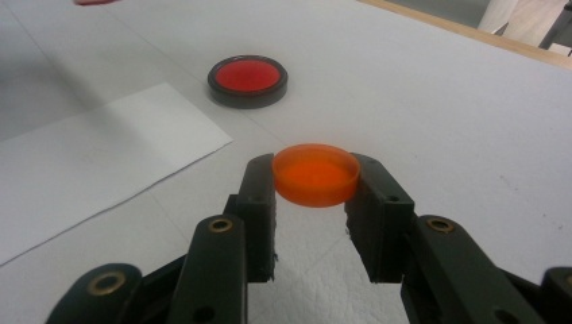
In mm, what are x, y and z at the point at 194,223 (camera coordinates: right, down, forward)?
(-51, 35, 164)

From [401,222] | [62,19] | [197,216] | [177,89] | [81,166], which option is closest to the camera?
[401,222]

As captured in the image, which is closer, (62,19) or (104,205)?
(104,205)

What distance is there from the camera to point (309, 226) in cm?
16.5

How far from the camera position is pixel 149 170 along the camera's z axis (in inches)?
7.46

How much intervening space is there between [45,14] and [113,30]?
10.6cm

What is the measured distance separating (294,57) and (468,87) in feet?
0.557

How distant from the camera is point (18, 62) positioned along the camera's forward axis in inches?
11.01

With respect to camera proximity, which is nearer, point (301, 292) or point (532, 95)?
point (301, 292)

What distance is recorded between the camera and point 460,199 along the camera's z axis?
0.593 feet

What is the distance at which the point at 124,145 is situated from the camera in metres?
0.206

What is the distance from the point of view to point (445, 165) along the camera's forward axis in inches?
7.91

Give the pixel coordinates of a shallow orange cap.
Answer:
(315, 174)

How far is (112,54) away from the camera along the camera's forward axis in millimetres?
297

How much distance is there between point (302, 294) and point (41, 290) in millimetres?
123

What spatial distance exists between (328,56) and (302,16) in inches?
4.38

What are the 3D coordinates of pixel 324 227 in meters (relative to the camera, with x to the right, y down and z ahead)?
(0.022, 0.037, 0.164)

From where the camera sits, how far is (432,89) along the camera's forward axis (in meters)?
0.268
